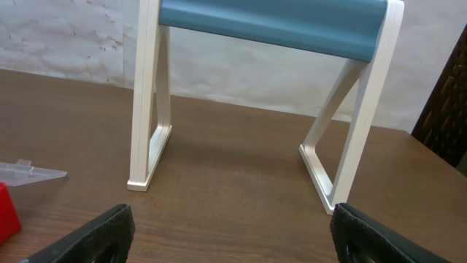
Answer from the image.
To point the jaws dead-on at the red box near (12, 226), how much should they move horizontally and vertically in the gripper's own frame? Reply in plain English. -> The sideways and vertical offset from the gripper's axis to the red box is 22.3 cm to the left and 12.1 cm down.
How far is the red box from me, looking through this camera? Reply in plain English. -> The distance between the lens and the red box is 23.9 cm.
